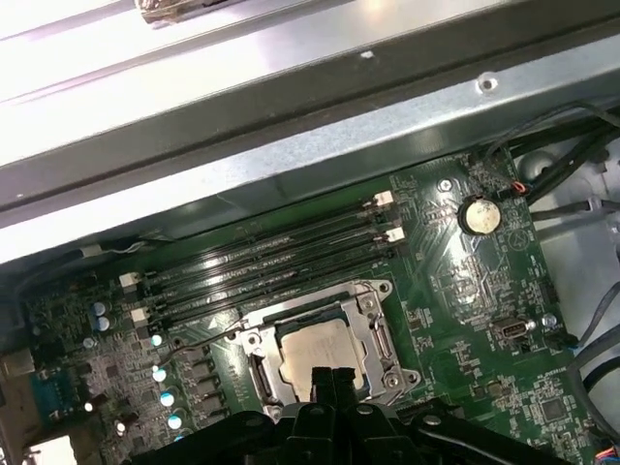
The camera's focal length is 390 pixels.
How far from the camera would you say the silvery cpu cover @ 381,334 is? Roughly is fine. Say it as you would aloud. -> twenty-two centimetres
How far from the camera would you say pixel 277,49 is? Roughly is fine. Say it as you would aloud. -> twenty-five centimetres
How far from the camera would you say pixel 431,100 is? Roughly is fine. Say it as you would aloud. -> eight centimetres
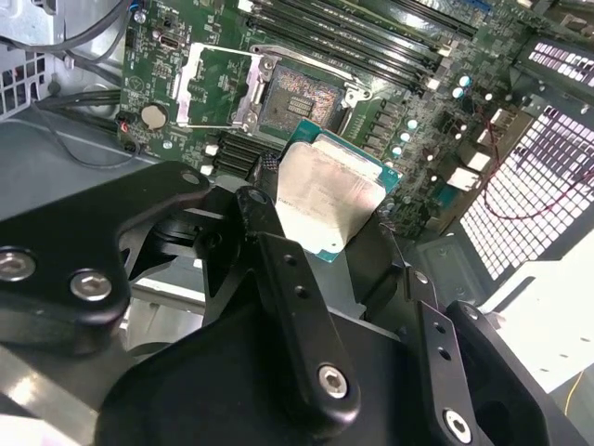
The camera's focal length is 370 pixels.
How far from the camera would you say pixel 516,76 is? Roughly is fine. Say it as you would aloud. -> twenty-nine centimetres
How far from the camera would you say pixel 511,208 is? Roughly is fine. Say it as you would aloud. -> twenty-seven centimetres
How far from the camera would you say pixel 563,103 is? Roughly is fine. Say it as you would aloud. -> twenty-five centimetres
